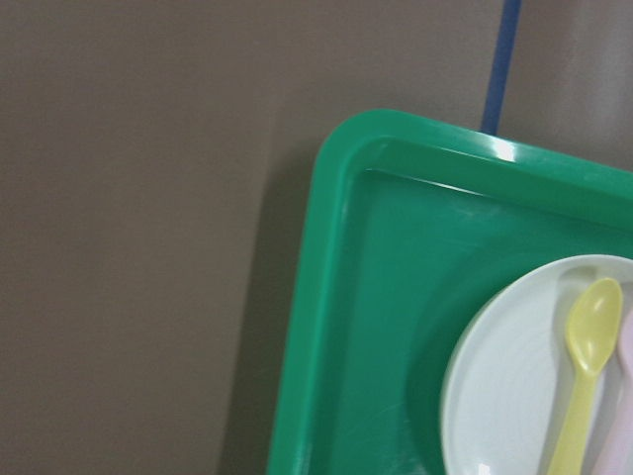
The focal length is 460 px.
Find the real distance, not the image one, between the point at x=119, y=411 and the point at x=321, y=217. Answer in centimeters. around 13.6 centimetres
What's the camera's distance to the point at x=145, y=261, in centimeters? around 22.6 centimetres
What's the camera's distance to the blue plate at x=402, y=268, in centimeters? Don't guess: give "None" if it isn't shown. None
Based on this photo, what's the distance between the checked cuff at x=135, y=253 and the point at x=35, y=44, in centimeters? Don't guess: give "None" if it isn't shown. None
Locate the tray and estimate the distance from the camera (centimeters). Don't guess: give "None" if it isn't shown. x=365, y=297, 24.7 centimetres
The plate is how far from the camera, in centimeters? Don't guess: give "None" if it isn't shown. around 24.9 centimetres
